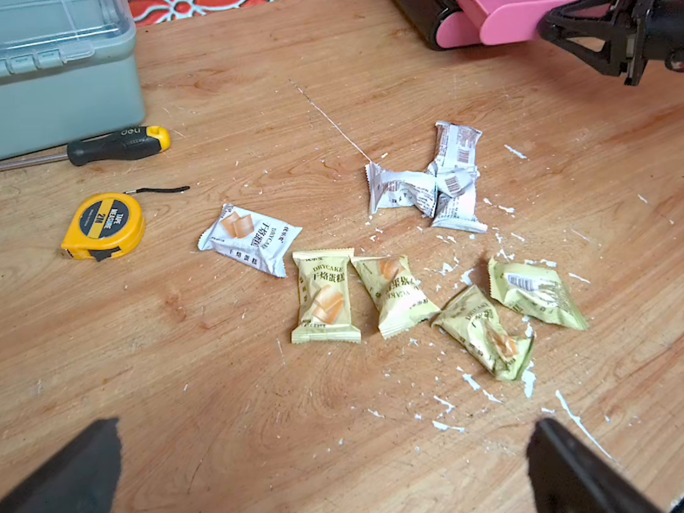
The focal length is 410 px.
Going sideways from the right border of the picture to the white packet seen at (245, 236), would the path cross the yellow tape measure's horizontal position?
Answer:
No
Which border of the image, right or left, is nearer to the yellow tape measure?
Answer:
Left
